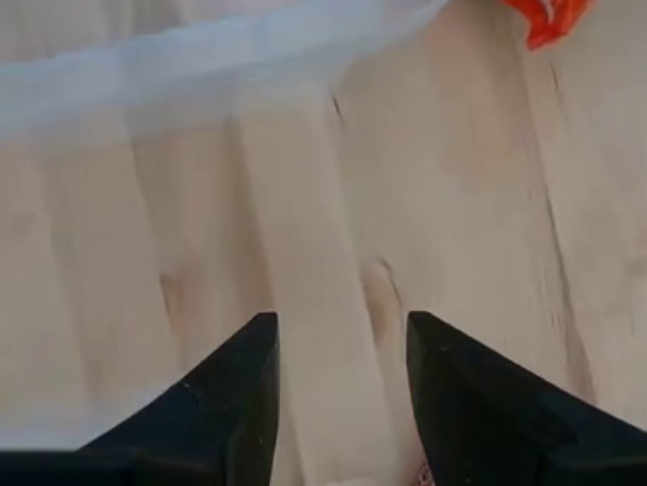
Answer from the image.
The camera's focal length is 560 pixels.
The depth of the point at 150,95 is 257mm.
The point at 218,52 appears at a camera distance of 258mm.
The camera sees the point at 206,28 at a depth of 257mm.
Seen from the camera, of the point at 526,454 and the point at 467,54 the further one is the point at 467,54.
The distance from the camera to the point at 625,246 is 261mm.
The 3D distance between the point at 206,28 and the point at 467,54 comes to 121mm.
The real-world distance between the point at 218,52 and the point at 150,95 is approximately 38mm.
